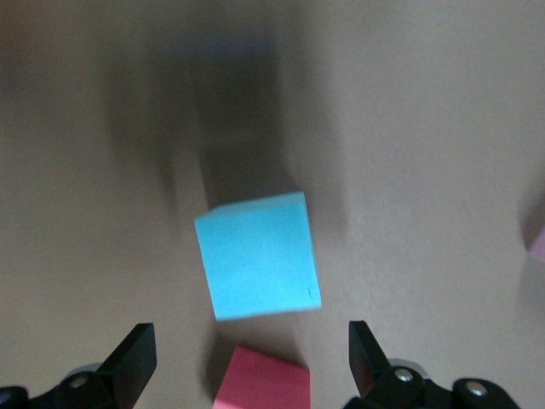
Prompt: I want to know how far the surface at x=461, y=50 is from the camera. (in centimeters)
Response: 20.8 cm

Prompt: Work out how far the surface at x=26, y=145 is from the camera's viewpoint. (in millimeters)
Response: 244 mm

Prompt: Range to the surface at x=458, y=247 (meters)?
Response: 0.225 m

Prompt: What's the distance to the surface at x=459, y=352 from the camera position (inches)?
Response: 9.3 in

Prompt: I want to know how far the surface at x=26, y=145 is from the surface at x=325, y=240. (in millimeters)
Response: 232 mm

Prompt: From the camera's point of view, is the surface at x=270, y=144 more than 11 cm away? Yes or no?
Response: yes

